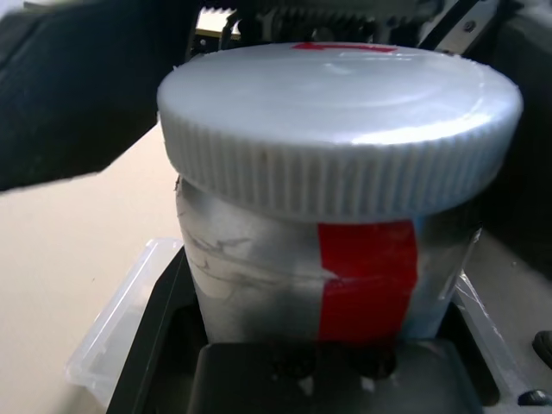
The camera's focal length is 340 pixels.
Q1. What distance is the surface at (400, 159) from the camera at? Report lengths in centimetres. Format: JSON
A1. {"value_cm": 4.7}

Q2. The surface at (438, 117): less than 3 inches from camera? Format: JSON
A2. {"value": true}

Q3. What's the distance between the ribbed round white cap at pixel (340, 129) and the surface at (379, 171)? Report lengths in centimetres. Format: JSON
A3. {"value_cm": 0.8}

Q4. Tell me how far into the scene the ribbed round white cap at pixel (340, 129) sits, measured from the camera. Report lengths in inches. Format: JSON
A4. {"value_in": 1.9}

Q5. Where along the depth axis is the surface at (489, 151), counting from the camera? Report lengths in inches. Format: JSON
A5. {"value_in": 2.0}

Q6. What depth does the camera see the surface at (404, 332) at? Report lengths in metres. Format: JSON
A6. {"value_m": 0.066}

